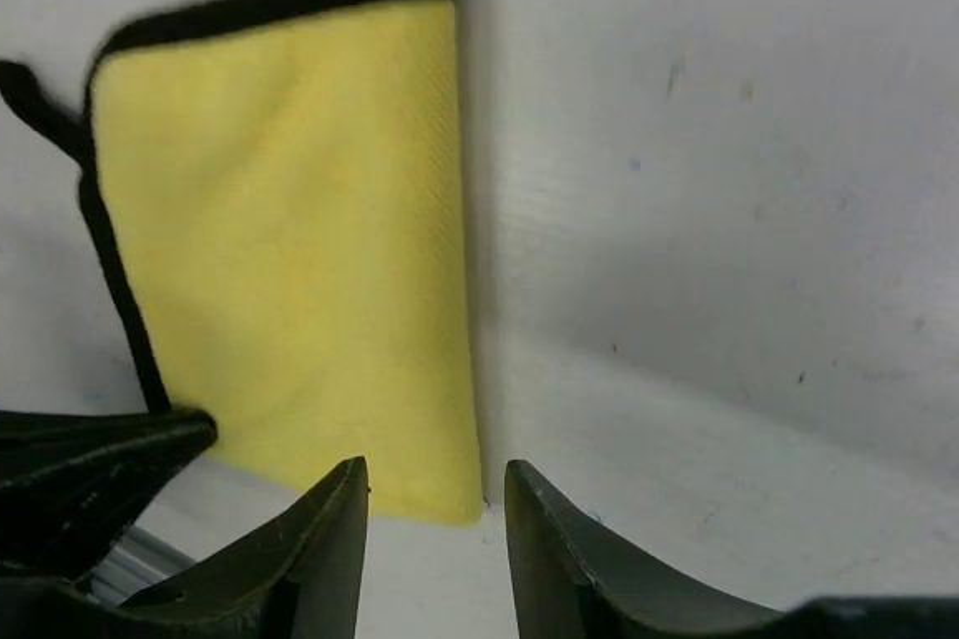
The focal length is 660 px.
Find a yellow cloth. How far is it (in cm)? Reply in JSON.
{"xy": [279, 166], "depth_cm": 18.1}
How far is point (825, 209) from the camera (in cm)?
13.9
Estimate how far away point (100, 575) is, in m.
0.414
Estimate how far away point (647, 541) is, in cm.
20.1
